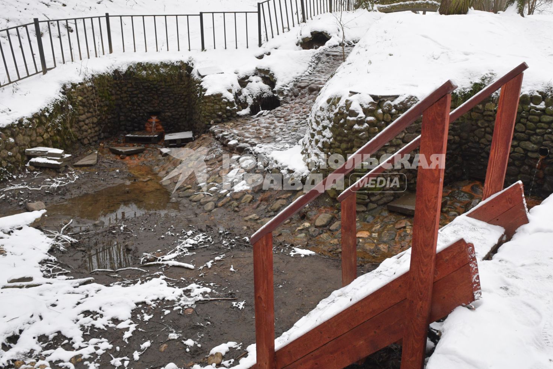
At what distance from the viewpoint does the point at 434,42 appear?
663 centimetres

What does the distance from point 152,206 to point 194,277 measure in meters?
2.43

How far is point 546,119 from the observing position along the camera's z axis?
4.96 meters

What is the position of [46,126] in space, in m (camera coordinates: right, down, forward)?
(-4.36, -1.11, 7.83)

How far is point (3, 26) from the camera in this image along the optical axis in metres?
9.48

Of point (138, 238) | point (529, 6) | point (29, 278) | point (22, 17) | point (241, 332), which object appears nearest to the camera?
point (241, 332)

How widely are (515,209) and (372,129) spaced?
10.9ft

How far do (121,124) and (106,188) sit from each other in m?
3.24

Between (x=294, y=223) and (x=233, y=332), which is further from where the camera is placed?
(x=294, y=223)

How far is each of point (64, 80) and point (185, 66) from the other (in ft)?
9.24

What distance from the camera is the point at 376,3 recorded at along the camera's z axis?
12.4m

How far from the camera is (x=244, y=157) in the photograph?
758cm

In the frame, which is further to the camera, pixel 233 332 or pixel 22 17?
pixel 22 17

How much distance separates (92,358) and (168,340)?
61 cm

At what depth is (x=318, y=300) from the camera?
4203 mm

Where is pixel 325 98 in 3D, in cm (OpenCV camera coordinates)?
(81, -142, 650)

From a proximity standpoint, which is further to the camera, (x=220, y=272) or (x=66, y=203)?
(x=66, y=203)

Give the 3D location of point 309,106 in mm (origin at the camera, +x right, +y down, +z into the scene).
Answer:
(738, -1734, 8742)

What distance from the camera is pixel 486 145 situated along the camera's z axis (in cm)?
552

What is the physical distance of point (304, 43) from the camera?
424 inches

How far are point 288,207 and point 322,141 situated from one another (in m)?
4.24

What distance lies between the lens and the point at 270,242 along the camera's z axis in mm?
2369

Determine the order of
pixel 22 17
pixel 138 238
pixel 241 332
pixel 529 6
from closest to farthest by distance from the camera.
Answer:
pixel 241 332 < pixel 138 238 < pixel 22 17 < pixel 529 6
